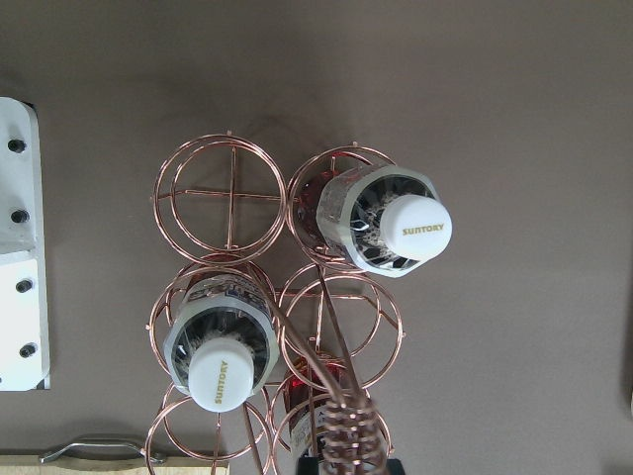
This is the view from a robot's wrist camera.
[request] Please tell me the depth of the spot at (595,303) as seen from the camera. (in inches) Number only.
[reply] 17.9
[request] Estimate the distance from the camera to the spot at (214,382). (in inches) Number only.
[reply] 8.4
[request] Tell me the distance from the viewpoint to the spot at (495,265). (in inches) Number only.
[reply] 17.4
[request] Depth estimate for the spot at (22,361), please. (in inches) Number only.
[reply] 16.3
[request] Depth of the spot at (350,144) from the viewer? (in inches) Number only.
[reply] 16.2
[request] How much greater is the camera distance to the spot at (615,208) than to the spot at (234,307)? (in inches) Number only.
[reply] 7.2
